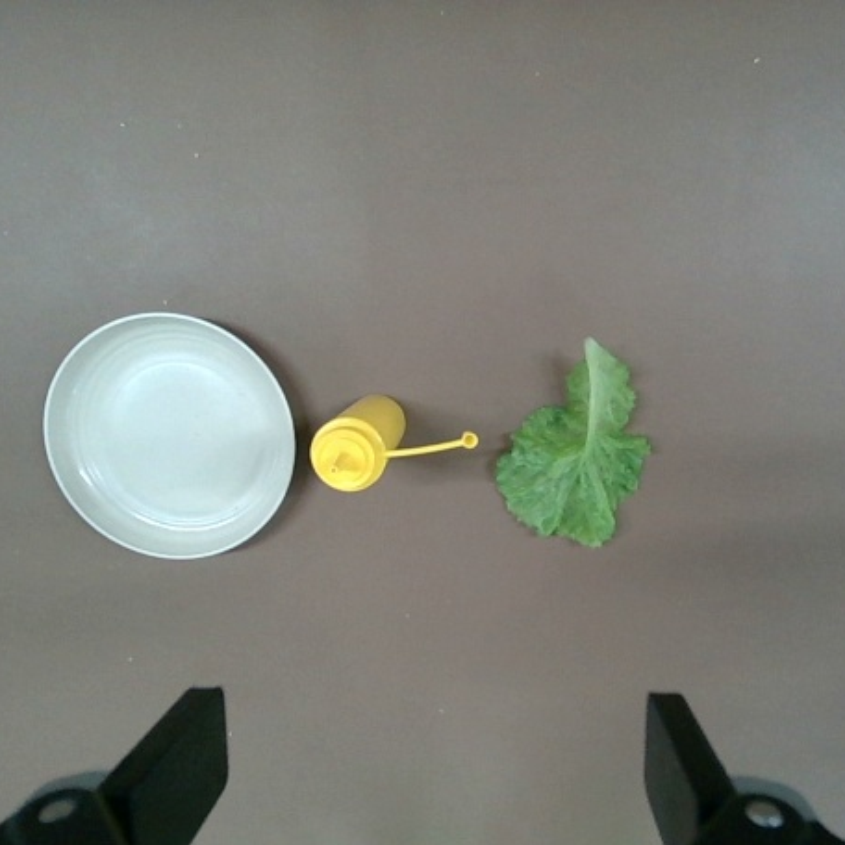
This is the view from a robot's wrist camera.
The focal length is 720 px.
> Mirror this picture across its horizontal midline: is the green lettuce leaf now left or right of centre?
right
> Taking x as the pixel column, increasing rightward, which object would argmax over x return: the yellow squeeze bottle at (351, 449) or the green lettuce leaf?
the green lettuce leaf
